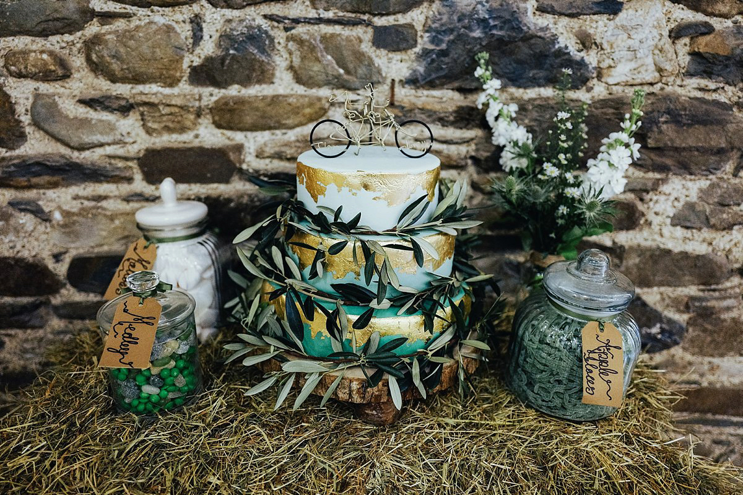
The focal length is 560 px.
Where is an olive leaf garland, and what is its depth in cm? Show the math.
Location: (376, 264)
Opposite edges: (227, 305), (497, 289)
Span in the image = √((497 − 227)² + (305 − 289)²) = 270 px
True span ≈ 33.7 cm
Depth = focal length × true span / span in the image = 560 × 33.7 / 270 = 69.9 cm
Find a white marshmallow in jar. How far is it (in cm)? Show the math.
Location: (186, 253)
Opposite edges: (160, 184), (216, 330)
Span in the image = √((216 − 160)² + (330 − 184)²) = 156 px
True span ≈ 22.7 cm
Depth = focal length × true span / span in the image = 560 × 22.7 / 156 = 81.5 cm
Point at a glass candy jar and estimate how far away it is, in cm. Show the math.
Location: (561, 335)
Opposite edges: (539, 409), (602, 252)
Span in the image = √((602 − 539)² + (409 − 252)²) = 169 px
True span ≈ 21.7 cm
Depth = focal length × true span / span in the image = 560 × 21.7 / 169 = 71.9 cm
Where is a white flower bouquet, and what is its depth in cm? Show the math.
Location: (556, 170)
Opposite edges: (483, 52), (594, 235)
Span in the image = √((594 − 483)² + (235 − 52)²) = 214 px
True span ≈ 31.2 cm
Depth = focal length × true span / span in the image = 560 × 31.2 / 214 = 81.6 cm
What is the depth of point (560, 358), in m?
0.708
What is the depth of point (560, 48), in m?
0.847
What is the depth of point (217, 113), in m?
0.873
